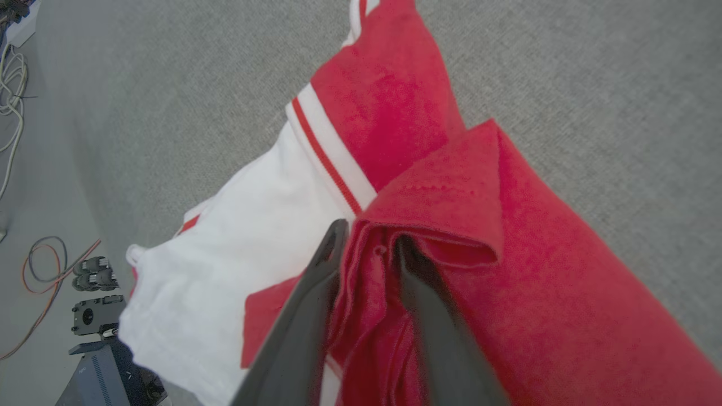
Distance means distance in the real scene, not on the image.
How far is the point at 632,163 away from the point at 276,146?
0.136 m

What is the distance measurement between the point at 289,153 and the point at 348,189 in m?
0.031

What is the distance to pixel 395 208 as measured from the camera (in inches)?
3.23

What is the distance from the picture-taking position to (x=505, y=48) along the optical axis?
4.57 inches

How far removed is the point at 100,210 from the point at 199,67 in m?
0.126

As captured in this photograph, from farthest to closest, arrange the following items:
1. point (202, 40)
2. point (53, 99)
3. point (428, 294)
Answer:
point (53, 99) > point (202, 40) > point (428, 294)

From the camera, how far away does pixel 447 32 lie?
125 mm

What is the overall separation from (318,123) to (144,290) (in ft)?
0.332

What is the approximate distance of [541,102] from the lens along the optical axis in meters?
0.108

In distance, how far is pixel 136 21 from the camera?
0.202 metres

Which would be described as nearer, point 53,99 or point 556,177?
point 556,177

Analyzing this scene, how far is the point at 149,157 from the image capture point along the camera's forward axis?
0.174 metres

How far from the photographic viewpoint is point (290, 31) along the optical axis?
15.0 cm

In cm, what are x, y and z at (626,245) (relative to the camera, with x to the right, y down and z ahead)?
(9.2, 1.5, 9.2)

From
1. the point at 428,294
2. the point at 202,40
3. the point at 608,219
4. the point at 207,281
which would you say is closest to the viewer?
the point at 428,294

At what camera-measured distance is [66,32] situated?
245mm

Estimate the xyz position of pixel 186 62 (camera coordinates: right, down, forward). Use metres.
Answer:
(-0.111, -0.089, 0.174)

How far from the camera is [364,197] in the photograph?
106 millimetres

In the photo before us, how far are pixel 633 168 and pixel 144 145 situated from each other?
0.254 meters

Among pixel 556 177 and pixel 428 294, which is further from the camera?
pixel 556 177

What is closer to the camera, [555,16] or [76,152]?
[555,16]

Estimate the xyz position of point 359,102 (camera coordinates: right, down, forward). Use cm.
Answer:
(0.0, -3.6, 10.1)

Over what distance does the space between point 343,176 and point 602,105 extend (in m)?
0.103
